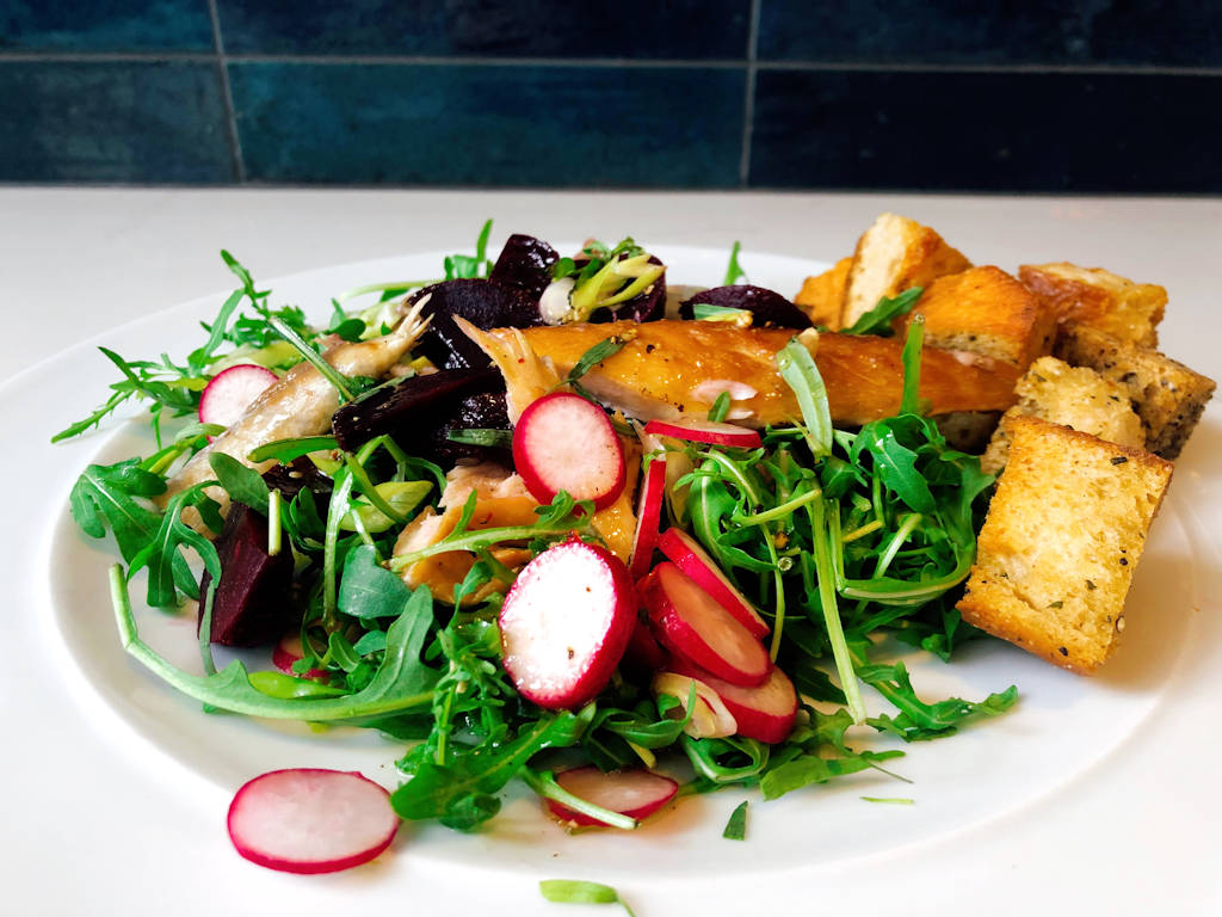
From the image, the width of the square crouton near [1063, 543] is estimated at 30 millimetres.
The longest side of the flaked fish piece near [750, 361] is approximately 114 millimetres.
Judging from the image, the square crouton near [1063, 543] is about 43 millimetres long.
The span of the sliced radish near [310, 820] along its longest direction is 28 millimetres.
